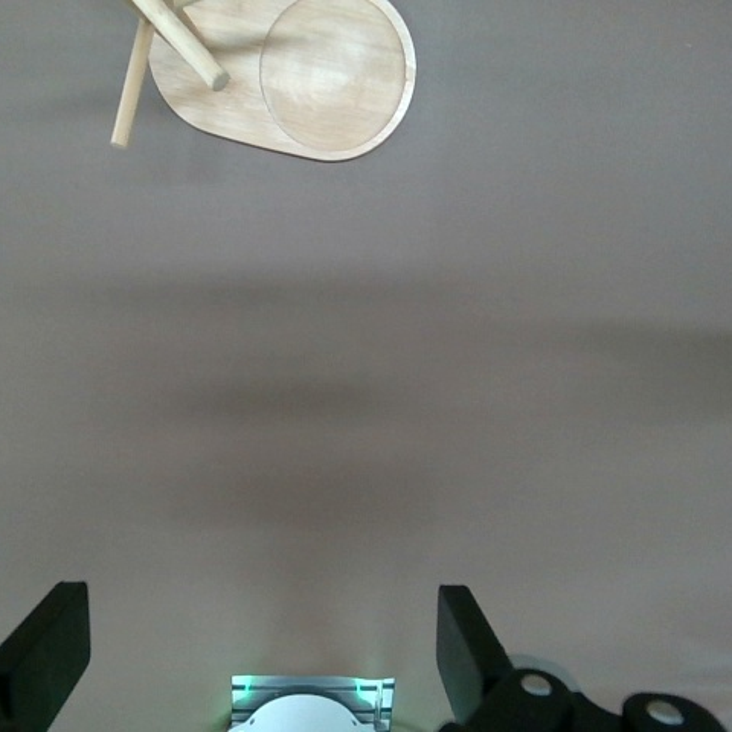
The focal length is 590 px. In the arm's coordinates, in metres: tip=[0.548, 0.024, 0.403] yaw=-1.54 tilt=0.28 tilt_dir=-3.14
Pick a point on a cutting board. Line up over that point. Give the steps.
Cutting board: at (321, 87)
Going straight down, the gripper lands at: (294, 284)
Error right in the picture ≈ 0.026 m
Error up in the picture ≈ 0.163 m
Picture right, in the arm's axes = (cos(yaw), sin(yaw)) = (cos(-1.54), sin(-1.54)) = (0.031, -1.000)
Picture up, in the arm's axes = (-sin(yaw), cos(yaw)) = (1.000, 0.031)
Move = error right × picture right + error up × picture up = 0.026 × (0.031, -1.000) + 0.163 × (1.000, 0.031) = (0.164, -0.021) m
New position = tip + move = (0.548, 0.024) + (0.164, -0.021) = (0.712, 0.003) m
Length of the move = √(0.164² + (-0.021)²) = 0.165 m
Already lined up (within 0.02 m)? 0.165 ≥ 0.02, so no
